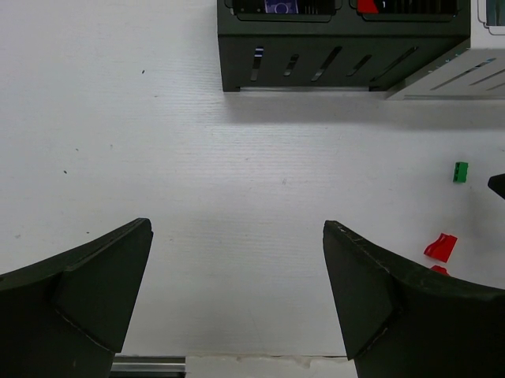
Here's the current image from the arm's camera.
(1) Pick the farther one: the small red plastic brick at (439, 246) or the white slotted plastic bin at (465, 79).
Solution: The small red plastic brick.
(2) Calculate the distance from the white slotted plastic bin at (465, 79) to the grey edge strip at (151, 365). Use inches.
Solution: 17.6 in.
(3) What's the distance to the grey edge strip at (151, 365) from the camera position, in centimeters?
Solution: 34.9 cm.
